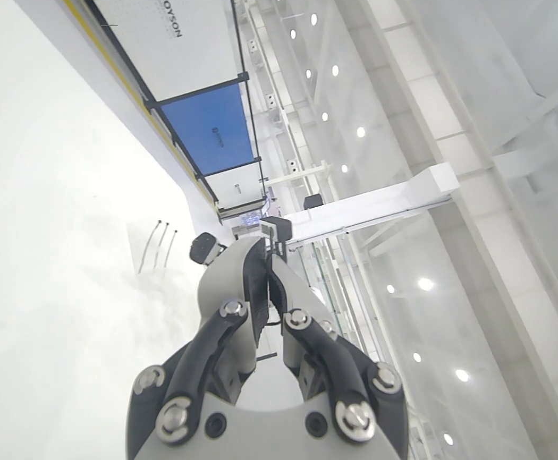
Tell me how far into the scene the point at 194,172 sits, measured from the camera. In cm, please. 264.3 centimetres.
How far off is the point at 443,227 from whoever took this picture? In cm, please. 342.1 centimetres.
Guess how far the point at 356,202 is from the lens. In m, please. 3.118 metres.
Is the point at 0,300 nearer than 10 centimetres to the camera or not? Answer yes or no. No.
